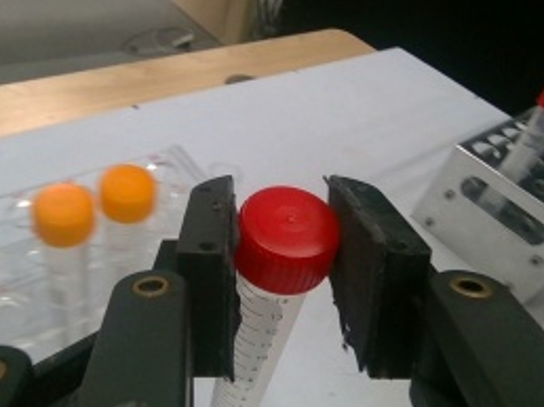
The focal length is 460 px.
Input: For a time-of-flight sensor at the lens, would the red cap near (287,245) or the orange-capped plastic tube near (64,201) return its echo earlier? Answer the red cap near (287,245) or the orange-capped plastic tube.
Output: the red cap
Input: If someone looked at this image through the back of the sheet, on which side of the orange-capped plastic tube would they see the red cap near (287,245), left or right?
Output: left
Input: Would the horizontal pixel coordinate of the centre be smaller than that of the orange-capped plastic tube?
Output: no
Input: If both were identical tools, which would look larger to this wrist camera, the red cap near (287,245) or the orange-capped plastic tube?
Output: the red cap
